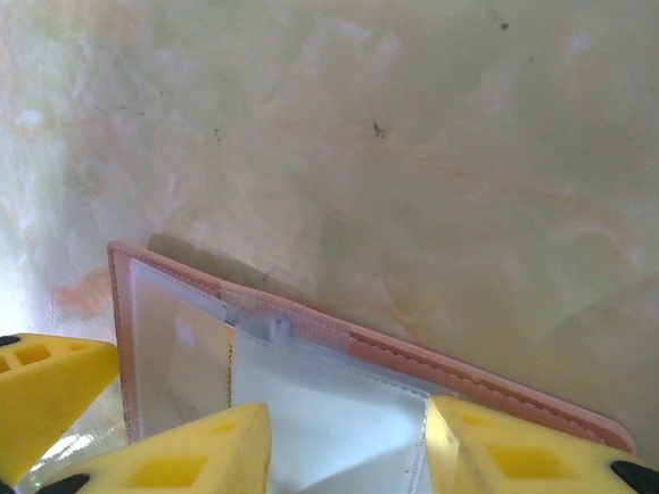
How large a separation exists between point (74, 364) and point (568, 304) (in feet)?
0.559

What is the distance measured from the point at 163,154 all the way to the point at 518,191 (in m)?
0.111

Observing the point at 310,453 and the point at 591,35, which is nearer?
the point at 591,35

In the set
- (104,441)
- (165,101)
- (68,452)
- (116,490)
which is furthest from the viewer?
(68,452)

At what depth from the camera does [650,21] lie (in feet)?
0.210

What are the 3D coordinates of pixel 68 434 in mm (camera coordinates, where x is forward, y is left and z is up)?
(246, 144, -104)

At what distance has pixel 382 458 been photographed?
103 mm

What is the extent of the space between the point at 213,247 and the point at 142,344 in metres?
0.048

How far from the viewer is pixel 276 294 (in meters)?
0.123

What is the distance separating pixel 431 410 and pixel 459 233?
0.035m

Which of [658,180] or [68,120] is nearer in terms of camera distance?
[658,180]

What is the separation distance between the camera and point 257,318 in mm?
119

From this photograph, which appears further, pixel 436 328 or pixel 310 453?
pixel 310 453

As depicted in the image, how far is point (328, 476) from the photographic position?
0.114m

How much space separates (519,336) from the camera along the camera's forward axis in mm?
84

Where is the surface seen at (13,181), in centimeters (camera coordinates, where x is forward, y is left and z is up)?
(22.8, 16.2, 3.4)

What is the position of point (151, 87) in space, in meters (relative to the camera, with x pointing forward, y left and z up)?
(0.142, 0.057, 0.051)

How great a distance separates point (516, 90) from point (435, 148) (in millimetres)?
18

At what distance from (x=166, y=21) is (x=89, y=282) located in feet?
0.387

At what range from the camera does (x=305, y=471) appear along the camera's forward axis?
11.8cm

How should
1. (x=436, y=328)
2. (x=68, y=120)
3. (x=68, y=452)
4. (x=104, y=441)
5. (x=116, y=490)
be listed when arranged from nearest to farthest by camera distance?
(x=116, y=490) < (x=436, y=328) < (x=68, y=120) < (x=104, y=441) < (x=68, y=452)

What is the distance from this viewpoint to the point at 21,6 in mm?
188

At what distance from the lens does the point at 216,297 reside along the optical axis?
0.416 ft
